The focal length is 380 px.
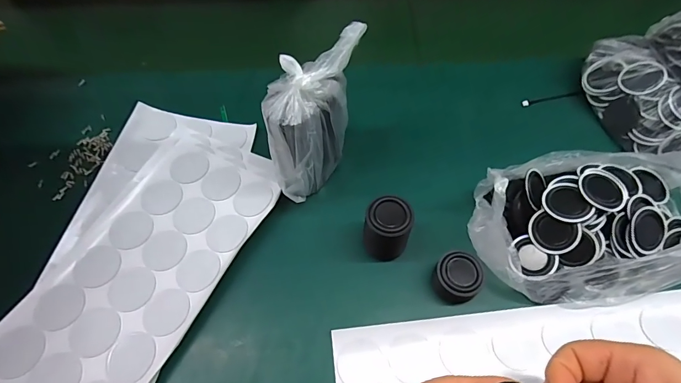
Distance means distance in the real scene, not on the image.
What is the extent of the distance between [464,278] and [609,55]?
0.310 m

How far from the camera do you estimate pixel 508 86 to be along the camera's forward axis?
44.2 centimetres

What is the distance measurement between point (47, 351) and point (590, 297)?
17.45 inches

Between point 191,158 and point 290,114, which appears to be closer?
point 290,114

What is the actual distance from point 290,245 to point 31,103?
36.1cm

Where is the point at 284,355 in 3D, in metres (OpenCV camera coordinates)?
(-0.046, 0.134, 0.314)

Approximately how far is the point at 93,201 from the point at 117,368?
162 millimetres

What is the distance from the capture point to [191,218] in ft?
1.212

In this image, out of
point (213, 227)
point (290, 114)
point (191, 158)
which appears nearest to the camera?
point (290, 114)

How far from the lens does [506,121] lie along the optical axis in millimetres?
445

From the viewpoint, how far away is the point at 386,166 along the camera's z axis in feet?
1.399

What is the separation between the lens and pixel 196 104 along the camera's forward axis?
45.2cm

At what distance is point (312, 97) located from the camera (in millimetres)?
303

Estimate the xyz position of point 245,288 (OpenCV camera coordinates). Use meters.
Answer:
(-0.083, 0.085, 0.336)

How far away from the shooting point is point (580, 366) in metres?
0.235

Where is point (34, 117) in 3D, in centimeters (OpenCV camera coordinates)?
(-35.1, -8.5, 44.0)

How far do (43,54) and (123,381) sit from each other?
67.2cm

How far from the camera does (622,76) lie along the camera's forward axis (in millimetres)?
400

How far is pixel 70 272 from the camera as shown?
341 mm

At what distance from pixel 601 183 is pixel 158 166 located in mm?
423

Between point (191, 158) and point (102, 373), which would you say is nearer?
point (102, 373)

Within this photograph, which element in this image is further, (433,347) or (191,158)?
(191,158)

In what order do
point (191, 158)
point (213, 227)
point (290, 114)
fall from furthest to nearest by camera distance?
point (191, 158), point (213, 227), point (290, 114)
